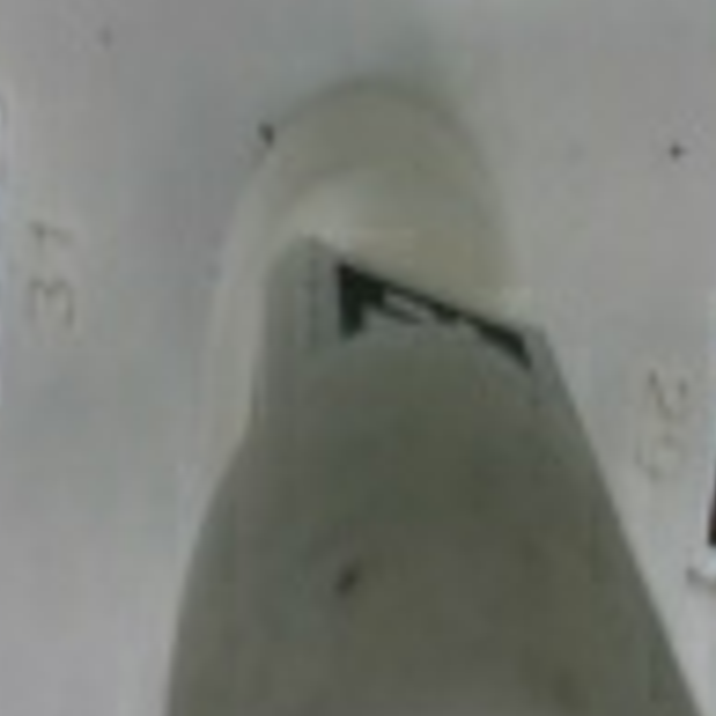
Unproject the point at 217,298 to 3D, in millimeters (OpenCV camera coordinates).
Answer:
(-19, -5, 158)

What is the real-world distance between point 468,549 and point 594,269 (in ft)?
0.285

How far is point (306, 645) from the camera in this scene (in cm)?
7.6

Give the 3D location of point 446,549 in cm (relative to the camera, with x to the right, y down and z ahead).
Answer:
(0.6, 0.7, 7.9)

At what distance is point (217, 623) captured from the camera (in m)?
0.087

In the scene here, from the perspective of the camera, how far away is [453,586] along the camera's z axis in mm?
76

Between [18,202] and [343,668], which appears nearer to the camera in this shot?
[343,668]

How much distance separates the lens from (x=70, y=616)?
0.546 ft

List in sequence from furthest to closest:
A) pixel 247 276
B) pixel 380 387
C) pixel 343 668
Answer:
1. pixel 247 276
2. pixel 380 387
3. pixel 343 668

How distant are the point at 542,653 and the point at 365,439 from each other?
0.073ft

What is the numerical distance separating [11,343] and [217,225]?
0.097 feet

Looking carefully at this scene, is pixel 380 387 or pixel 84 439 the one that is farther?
pixel 84 439

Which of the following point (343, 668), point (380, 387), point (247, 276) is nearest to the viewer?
point (343, 668)

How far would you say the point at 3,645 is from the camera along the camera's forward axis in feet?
0.546

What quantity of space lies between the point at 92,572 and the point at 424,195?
56 mm

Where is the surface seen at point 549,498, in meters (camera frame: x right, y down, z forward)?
(0.014, 0.006, 0.087)

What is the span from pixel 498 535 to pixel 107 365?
0.091 meters

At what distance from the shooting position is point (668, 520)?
0.168 meters

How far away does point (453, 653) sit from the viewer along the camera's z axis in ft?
0.234

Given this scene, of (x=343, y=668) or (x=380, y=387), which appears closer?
(x=343, y=668)

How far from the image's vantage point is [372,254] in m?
0.145

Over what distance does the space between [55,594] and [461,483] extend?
3.80 inches

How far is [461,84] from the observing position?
0.156 m
